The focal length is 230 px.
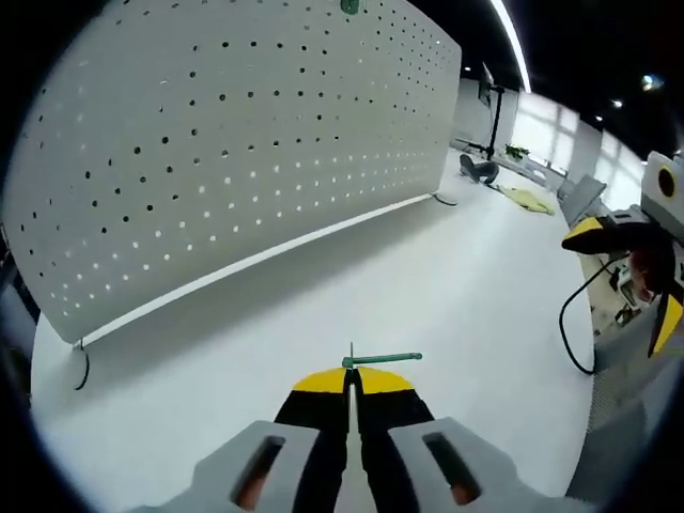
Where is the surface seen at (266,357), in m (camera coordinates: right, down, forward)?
(-0.063, 0.074, 0.157)

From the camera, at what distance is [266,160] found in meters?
0.192

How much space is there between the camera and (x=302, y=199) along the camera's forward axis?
0.248 meters

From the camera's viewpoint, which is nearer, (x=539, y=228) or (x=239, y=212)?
(x=239, y=212)

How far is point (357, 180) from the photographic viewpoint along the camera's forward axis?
29.3cm

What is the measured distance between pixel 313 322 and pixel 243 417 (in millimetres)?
101

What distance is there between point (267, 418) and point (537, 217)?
79.2 cm

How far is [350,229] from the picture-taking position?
12.60 inches

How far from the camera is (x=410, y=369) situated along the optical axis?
6.25 inches

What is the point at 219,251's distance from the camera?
0.675ft

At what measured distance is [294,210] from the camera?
0.815 feet

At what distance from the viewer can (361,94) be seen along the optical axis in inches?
8.48

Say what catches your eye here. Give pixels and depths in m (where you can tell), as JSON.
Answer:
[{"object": "green hook", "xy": [382, 358]}, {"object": "tabletop", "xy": [449, 289], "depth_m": 0.236}]

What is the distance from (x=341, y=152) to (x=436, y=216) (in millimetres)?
225

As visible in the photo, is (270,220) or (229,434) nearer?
(229,434)

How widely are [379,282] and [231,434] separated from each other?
0.649ft

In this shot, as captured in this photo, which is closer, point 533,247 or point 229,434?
point 229,434

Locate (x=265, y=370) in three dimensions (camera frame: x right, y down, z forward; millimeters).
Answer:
(-62, 81, 148)
